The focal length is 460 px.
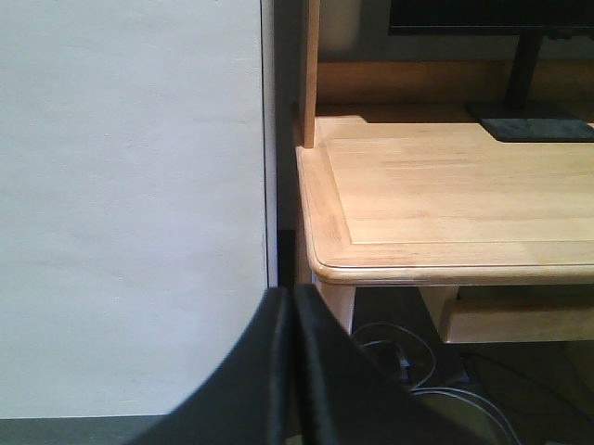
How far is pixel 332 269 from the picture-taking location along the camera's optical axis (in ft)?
1.473

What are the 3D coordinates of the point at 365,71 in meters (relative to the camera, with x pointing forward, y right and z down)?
(0.858, 0.146, -0.244)

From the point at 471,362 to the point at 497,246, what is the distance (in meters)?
0.947

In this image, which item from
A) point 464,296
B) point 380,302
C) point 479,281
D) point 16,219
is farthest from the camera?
point 380,302

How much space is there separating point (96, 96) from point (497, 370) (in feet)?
3.951

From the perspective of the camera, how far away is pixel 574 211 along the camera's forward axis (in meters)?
0.540

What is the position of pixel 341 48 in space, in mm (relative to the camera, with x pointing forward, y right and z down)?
(878, 104, -294)

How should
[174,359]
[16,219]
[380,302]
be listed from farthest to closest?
[380,302], [174,359], [16,219]

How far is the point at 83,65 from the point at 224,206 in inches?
11.19

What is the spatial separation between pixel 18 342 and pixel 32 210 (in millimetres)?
310

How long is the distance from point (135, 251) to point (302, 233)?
13.58 inches

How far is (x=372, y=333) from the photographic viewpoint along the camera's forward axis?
1.360 m

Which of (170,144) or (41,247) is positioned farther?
(41,247)

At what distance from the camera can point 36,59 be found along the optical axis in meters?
0.619

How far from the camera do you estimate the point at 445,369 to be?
4.164ft

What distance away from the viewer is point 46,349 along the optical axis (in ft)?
2.922

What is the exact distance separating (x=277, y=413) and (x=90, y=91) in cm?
66.5

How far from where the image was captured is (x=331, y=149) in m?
0.701

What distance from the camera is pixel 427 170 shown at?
634 millimetres

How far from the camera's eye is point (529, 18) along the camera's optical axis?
2.220ft

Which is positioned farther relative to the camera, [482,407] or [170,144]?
[482,407]

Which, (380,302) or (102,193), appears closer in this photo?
(102,193)

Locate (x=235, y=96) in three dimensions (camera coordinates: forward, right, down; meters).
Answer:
(0.654, -0.073, -0.151)
